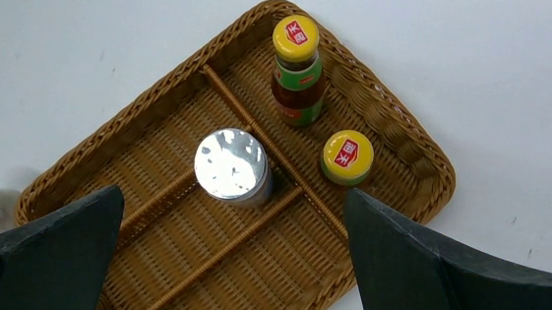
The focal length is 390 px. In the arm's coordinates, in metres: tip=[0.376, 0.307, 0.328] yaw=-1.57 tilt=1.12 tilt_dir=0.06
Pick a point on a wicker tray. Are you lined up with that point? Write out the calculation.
Wicker tray: at (395, 125)
Where the gripper would land if it went straight down: (276, 229)
Error right in the image ≈ 0.130 m
Error up in the image ≈ 0.105 m
Image right, in the arm's axes = (cos(yaw), sin(yaw)) = (cos(-1.57), sin(-1.57)) = (0.001, -1.000)
Image up, in the arm's axes = (-sin(yaw), cos(yaw)) = (1.000, 0.001)
Move = error right × image right + error up × image up = 0.130 × (0.001, -1.000) + 0.105 × (1.000, 0.001) = (0.105, -0.130) m
Goal = tip + move = (0.376, 0.307) + (0.105, -0.130) = (0.481, 0.177) m
Distance to move = √(0.105² + (-0.130)²) = 0.167 m
Lined up (within 0.02 m)? 0.167 ≥ 0.02, so no
